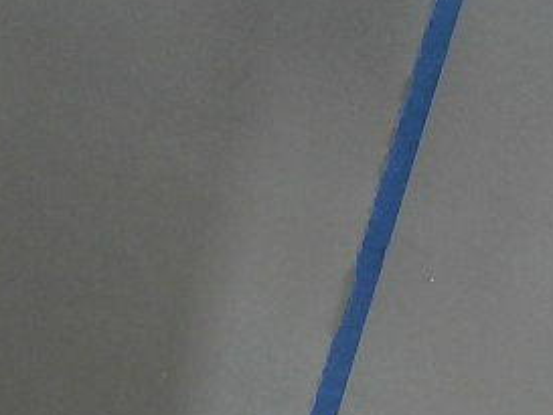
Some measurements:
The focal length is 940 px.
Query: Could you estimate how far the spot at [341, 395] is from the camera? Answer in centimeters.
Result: 35.5
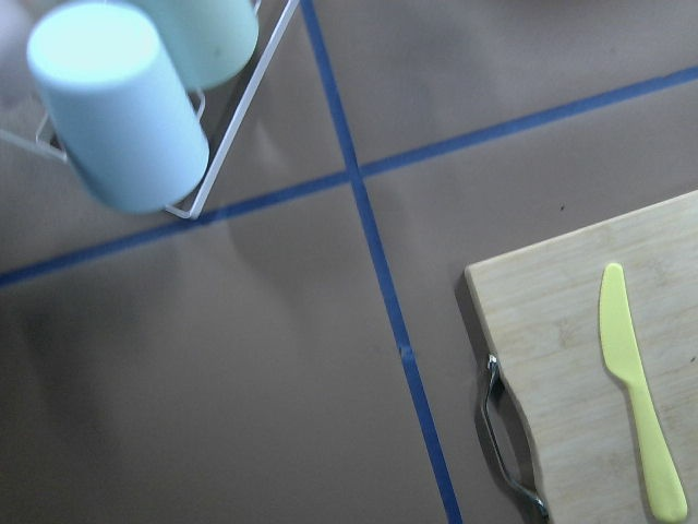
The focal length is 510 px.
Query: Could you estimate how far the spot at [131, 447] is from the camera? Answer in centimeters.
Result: 37.5
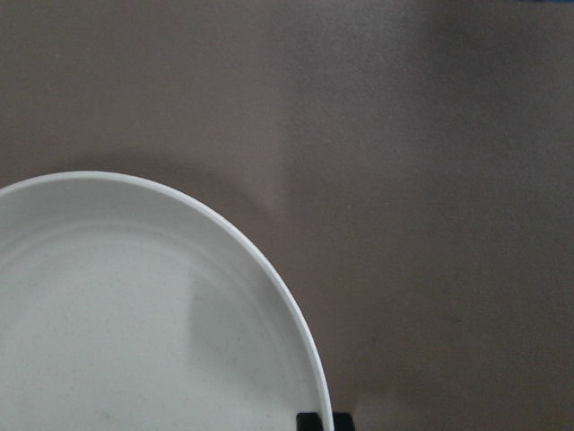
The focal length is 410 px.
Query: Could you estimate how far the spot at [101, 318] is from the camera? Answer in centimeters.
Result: 18.1
